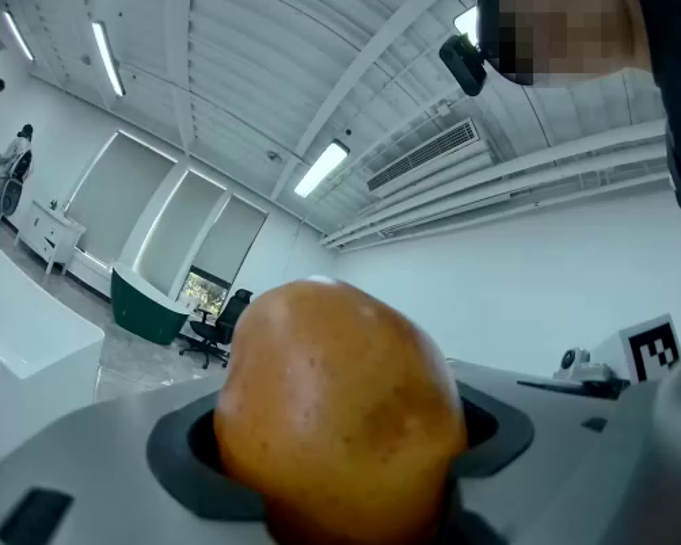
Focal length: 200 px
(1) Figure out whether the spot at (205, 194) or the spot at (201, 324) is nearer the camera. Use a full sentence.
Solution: Of the spot at (201, 324) and the spot at (205, 194), the camera is closer to the spot at (201, 324).
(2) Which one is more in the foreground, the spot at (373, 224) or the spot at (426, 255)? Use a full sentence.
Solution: Of the spot at (373, 224) and the spot at (426, 255), the shallower in depth is the spot at (426, 255).
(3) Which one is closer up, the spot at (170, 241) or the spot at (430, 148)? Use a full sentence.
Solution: In the depth comparison of the spot at (170, 241) and the spot at (430, 148), the closer one is the spot at (430, 148).
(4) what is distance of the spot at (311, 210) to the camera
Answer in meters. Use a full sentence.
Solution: The spot at (311, 210) has a depth from the camera of 3.57m.
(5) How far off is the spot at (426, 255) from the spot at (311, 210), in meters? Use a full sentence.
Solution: The distance of the spot at (311, 210) from the spot at (426, 255) is about 2.23m.
